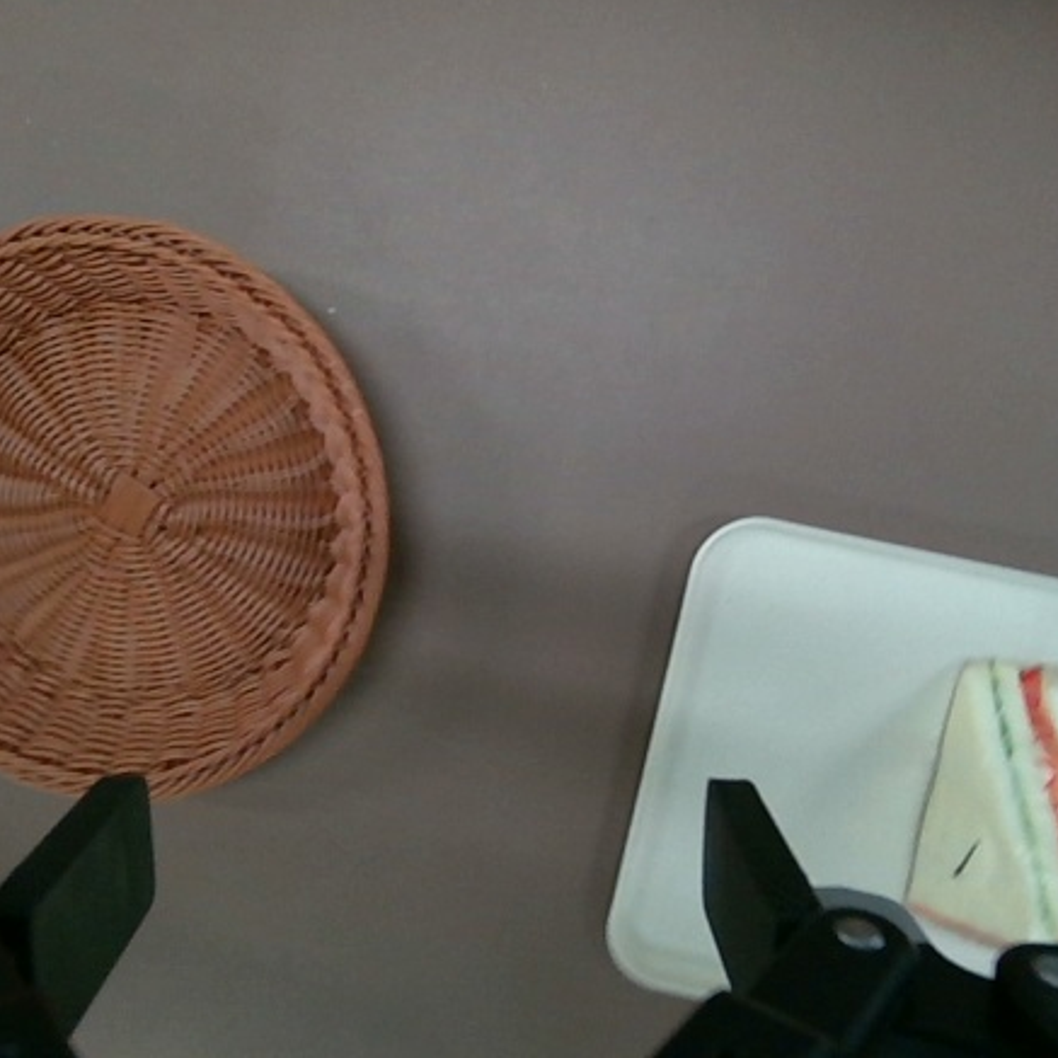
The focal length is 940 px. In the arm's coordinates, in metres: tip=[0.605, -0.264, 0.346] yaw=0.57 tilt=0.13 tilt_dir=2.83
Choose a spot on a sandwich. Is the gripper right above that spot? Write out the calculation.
Sandwich: at (1013, 807)
Going straight down, the gripper lands at: (531, 544)
Error right in the image ~ 0.241 m
Error up in the image ~ -0.130 m
Image right, in the arm's axes = (cos(yaw), sin(yaw)) = (cos(0.57), sin(0.57)) = (0.842, 0.540)
Image up, in the arm's axes = (-sin(yaw), cos(yaw)) = (-0.540, 0.842)
Move = error right * image right + error up * image up = 0.241 * (0.842, 0.540) + (-0.130) * (-0.540, 0.842) = (0.273, 0.021) m
Target = tip + move = (0.605, -0.264) + (0.273, 0.021) = (0.878, -0.243) m
Distance to move = sqrt(0.273**2 + 0.021**2) = 0.274 m
Lined up (within 0.02 m)? 0.274 >= 0.02, so no
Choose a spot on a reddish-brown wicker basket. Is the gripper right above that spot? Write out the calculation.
Reddish-brown wicker basket: at (107, 499)
Going straight down, the gripper lands at: (531, 544)
Error right in the image ~ -0.228 m
Error up in the image ~ 0.026 m
Image right, in the arm's axes = (cos(yaw), sin(yaw)) = (cos(0.57), sin(0.57)) = (0.842, 0.540)
Image up, in the arm's axes = (-sin(yaw), cos(yaw)) = (-0.540, 0.842)
Move = error right * image right + error up * image up = -0.228 * (0.842, 0.540) + 0.026 * (-0.540, 0.842) = (-0.206, -0.101) m
Target = tip + move = (0.605, -0.264) + (-0.206, -0.101) = (0.399, -0.365) m
Distance to move = sqrt((-0.206)**2 + (-0.101)**2) = 0.229 m
Lined up (within 0.02 m)? 0.229 >= 0.02, so no
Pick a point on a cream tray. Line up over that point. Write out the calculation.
Cream tray: at (790, 671)
Going straight down, the gripper lands at: (531, 544)
Error right in the image ~ 0.137 m
Error up in the image ~ -0.069 m
Image right, in the arm's axes = (cos(yaw), sin(yaw)) = (cos(0.57), sin(0.57)) = (0.842, 0.540)
Image up, in the arm's axes = (-sin(yaw), cos(yaw)) = (-0.540, 0.842)
Move = error right * image right + error up * image up = 0.137 * (0.842, 0.540) + (-0.069) * (-0.540, 0.842) = (0.153, 0.016) m
Target = tip + move = (0.605, -0.264) + (0.153, 0.016) = (0.758, -0.248) m
Distance to move = sqrt(0.153**2 + 0.016**2) = 0.154 m
Lined up to begin with (within 0.02 m)? 0.154 >= 0.02, so no
